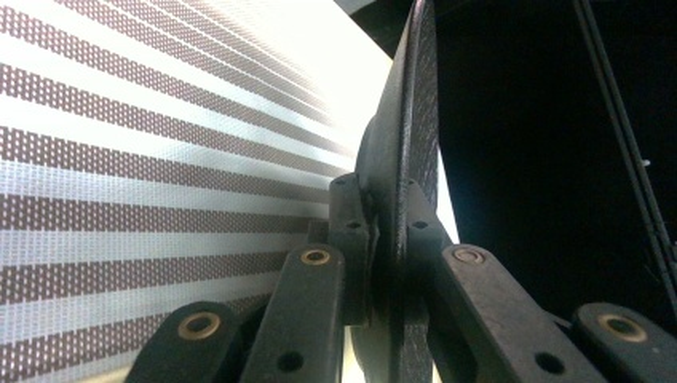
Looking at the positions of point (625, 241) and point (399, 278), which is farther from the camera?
point (625, 241)

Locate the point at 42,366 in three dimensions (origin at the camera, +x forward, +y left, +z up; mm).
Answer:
(107, 92, -54)

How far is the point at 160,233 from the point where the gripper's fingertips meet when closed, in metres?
0.09

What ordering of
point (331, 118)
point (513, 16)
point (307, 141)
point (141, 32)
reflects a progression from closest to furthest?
point (141, 32) < point (307, 141) < point (331, 118) < point (513, 16)

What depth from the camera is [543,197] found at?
1096 millimetres

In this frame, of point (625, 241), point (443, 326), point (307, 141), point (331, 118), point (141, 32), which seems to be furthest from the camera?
point (625, 241)

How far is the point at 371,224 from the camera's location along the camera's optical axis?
93mm

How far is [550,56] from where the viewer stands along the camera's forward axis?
1118mm

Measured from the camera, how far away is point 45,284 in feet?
0.37

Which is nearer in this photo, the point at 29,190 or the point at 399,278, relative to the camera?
the point at 399,278

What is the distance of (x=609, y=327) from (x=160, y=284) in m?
0.15

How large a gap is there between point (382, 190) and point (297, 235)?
5.55 inches

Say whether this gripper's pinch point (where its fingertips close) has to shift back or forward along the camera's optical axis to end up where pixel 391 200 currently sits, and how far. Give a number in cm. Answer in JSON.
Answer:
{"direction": "back", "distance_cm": 2.6}

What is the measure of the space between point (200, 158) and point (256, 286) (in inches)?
2.89

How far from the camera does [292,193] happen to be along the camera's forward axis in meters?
0.23

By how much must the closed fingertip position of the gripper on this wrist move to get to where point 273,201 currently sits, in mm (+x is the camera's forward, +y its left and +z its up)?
(101, 50, 1)

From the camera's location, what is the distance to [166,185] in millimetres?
156

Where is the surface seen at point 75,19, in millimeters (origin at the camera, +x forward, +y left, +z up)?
(140, 107, 70)

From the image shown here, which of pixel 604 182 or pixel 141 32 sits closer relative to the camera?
pixel 141 32

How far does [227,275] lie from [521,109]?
3.988 feet

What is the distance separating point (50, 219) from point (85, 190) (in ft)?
0.05

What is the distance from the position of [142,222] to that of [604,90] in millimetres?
1290

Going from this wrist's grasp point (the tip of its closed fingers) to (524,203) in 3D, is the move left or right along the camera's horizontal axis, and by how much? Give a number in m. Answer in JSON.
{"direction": "right", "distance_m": 0.594}

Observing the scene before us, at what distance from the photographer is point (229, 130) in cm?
19.7

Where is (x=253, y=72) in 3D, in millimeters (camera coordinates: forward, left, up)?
(228, 56, 79)

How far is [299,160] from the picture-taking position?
248 millimetres

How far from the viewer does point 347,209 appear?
91mm
